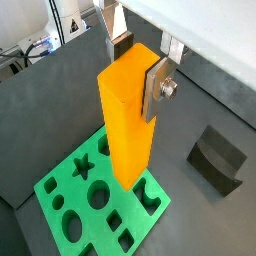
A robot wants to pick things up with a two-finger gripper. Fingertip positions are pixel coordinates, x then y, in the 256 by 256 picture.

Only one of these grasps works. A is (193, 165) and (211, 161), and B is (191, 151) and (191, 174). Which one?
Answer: A

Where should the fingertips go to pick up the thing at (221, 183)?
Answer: [[200, 175], [208, 156]]

